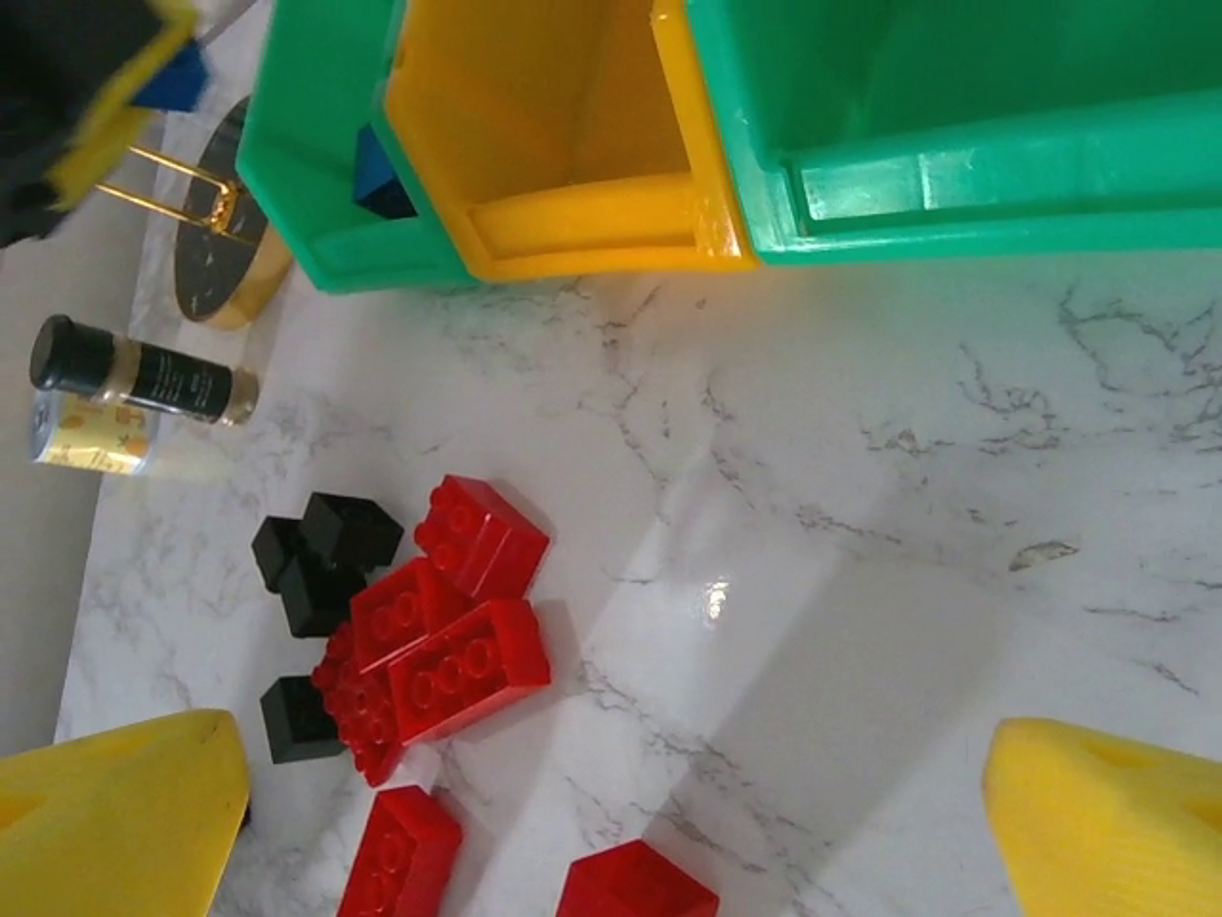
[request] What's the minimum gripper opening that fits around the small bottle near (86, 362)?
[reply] Maybe 3.3 cm.
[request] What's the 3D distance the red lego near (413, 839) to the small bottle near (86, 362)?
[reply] It comes to 30.0 cm.
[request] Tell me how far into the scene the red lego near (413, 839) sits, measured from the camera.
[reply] It's about 26.7 cm away.
